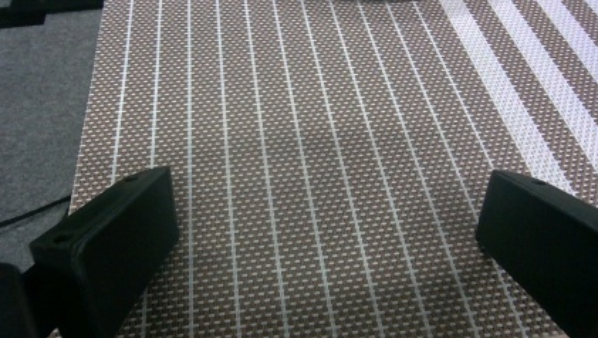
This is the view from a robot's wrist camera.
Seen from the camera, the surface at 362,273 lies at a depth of 3.6 inches.
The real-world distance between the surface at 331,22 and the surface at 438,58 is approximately 1.9 inches.
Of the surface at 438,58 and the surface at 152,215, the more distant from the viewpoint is the surface at 438,58.
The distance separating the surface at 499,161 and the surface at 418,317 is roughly 2.4 inches.
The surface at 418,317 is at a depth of 3.4 inches.
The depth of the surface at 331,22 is 5.4 inches.
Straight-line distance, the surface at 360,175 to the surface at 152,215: 2.5 inches.
